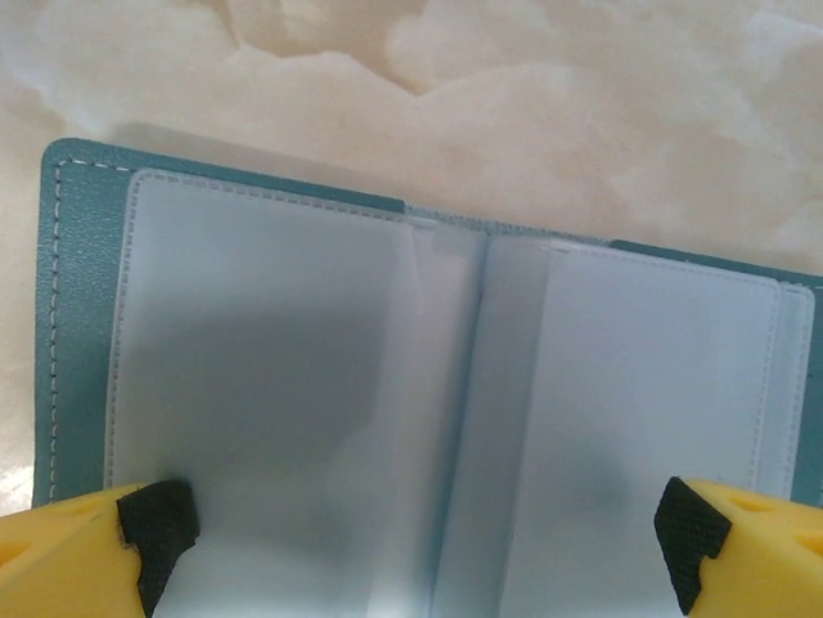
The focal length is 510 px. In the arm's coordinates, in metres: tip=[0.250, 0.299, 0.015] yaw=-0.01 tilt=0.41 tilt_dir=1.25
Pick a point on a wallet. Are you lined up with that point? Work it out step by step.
Wallet: at (421, 411)
Where the gripper would land: (410, 492)
Error right in the picture ≈ 0.003 m
Error up in the picture ≈ 0.016 m
Picture right, in the arm's axes = (cos(yaw), sin(yaw)) = (cos(-0.01), sin(-0.01)) = (1.000, -0.010)
Picture up, in the arm's axes = (-sin(yaw), cos(yaw)) = (0.010, 1.000)
Move = error right * picture right + error up * picture up = 0.003 * (1.000, -0.010) + 0.016 * (0.010, 1.000) = (0.003, 0.016) m
Goal = tip + move = (0.250, 0.299) + (0.003, 0.016) = (0.253, 0.315) m
Length of the move = sqrt(0.003^2 + 0.016^2) = 0.016 m
Lined up (within 0.02 m)? 0.016 < 0.02, so yes
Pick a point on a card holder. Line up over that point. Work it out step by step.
Card holder: at (289, 354)
Where the gripper would land: (410, 492)
Error right in the picture ≈ -0.022 m
Error up in the picture ≈ 0.028 m
Picture right, in the arm's axes = (cos(yaw), sin(yaw)) = (cos(-0.01), sin(-0.01)) = (1.000, -0.010)
Picture up, in the arm's axes = (-sin(yaw), cos(yaw)) = (0.010, 1.000)
Move = error right * picture right + error up * picture up = -0.022 * (1.000, -0.010) + 0.028 * (0.010, 1.000) = (-0.022, 0.028) m
Goal = tip + move = (0.250, 0.299) + (-0.022, 0.028) = (0.228, 0.327) m
Length of the move = sqrt((-0.022)^2 + 0.028^2) = 0.036 m
Already lined up (within 0.02 m)? 0.036 >= 0.02, so no
